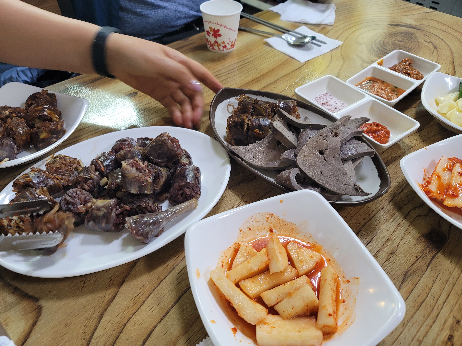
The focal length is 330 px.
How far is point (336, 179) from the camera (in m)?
0.313
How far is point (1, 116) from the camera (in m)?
0.371
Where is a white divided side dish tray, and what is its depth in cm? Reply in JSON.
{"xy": [360, 108], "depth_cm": 42.4}
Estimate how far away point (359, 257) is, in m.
0.251
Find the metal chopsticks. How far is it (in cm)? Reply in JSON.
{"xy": [277, 27], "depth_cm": 62.3}
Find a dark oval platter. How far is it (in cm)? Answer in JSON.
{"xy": [316, 118], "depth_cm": 39.5}
